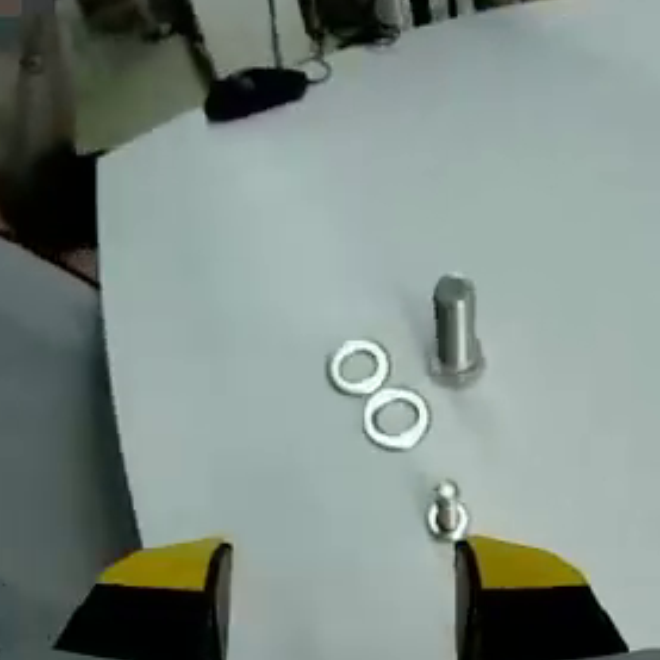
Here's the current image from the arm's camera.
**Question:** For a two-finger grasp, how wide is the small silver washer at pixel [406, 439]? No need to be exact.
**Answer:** 3 centimeters

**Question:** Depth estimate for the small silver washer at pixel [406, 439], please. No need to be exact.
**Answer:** 26 centimeters

